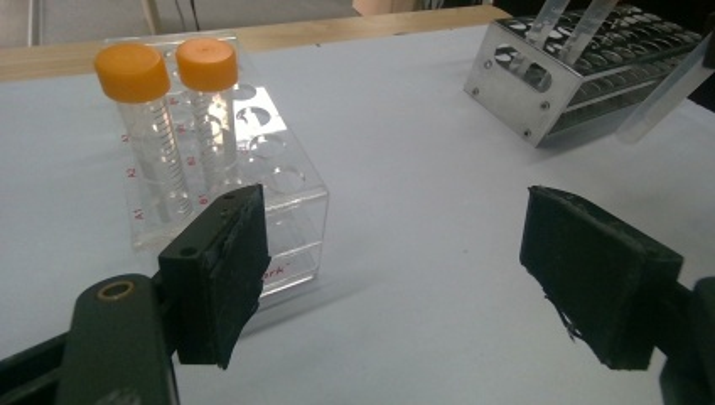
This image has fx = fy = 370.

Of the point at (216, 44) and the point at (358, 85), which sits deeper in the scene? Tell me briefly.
The point at (358, 85), by depth.

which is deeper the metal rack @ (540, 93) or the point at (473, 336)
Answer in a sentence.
The farther one is the metal rack @ (540, 93).

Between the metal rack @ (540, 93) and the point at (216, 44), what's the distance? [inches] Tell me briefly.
Just about 11.0 inches.

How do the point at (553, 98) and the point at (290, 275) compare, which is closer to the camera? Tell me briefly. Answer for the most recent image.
the point at (290, 275)

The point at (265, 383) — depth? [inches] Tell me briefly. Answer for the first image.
About 6.8 inches from the camera.

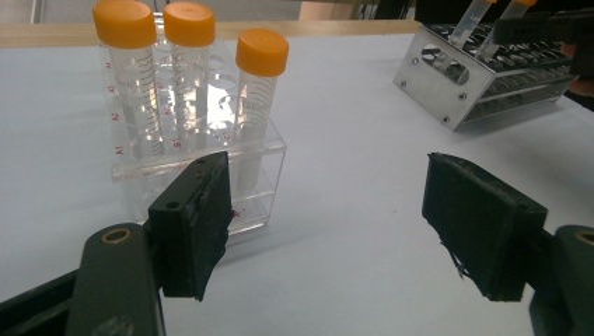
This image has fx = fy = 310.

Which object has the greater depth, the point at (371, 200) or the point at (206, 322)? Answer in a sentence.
That's the point at (371, 200).

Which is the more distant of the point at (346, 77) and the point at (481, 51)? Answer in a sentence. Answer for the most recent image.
The point at (346, 77) is further.

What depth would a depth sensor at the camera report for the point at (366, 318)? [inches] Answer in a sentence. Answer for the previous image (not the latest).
Its depth is about 8.0 inches.

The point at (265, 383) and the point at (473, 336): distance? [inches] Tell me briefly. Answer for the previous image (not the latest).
roughly 4.5 inches

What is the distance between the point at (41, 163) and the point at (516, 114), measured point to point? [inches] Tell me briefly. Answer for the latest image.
About 19.7 inches apart.

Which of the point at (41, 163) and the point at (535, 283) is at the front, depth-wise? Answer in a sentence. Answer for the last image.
It's the point at (535, 283).

